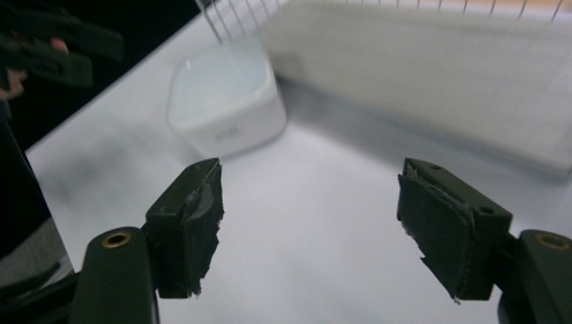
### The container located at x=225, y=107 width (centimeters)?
roughly 11.0 centimeters

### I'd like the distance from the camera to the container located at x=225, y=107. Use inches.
roughly 10.4 inches

